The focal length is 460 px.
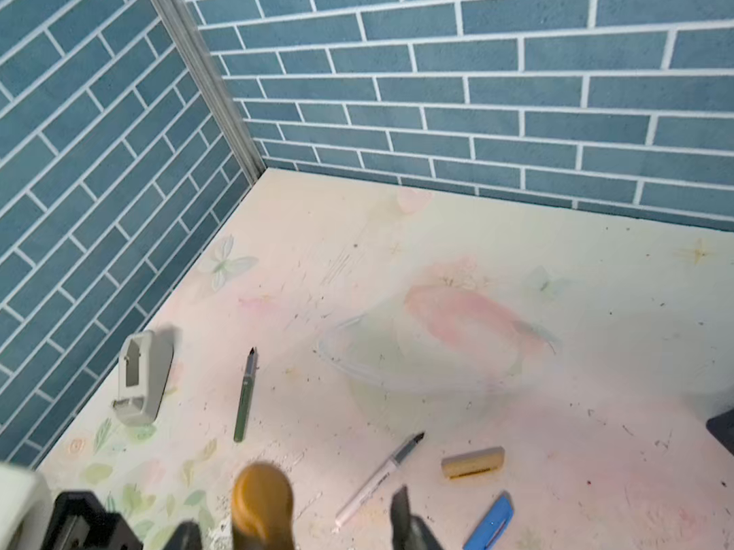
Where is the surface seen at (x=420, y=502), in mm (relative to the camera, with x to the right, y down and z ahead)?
(47, 209, 463)

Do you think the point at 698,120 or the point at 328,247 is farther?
the point at 328,247

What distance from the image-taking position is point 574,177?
61.2 centimetres

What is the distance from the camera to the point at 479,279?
604 mm

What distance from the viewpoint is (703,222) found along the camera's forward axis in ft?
1.909

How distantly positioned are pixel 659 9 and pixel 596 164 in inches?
6.71

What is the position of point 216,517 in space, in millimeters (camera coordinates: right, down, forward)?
(-171, 255, 492)

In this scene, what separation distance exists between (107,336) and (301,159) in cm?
45.0

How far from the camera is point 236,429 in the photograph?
21.57 inches

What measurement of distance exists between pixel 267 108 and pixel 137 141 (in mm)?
224

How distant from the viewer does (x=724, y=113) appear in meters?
0.486

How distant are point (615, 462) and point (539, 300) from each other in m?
0.175

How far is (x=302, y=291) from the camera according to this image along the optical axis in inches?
26.07

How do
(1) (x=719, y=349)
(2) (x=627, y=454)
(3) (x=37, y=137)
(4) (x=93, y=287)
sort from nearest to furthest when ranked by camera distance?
1. (2) (x=627, y=454)
2. (1) (x=719, y=349)
3. (3) (x=37, y=137)
4. (4) (x=93, y=287)

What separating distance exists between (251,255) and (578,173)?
468mm

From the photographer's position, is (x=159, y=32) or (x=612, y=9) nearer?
(x=612, y=9)

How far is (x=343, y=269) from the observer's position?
2.196 feet

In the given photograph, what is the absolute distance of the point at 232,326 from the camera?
0.654 metres

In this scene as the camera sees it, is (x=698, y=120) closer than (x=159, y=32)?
Yes

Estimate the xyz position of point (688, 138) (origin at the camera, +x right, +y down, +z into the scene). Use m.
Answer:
(0.311, -0.128, 0.518)

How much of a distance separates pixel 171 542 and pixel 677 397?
1.666 feet

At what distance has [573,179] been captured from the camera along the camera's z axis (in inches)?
24.24

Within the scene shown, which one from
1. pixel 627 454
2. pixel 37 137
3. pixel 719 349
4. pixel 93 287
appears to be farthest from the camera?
pixel 93 287
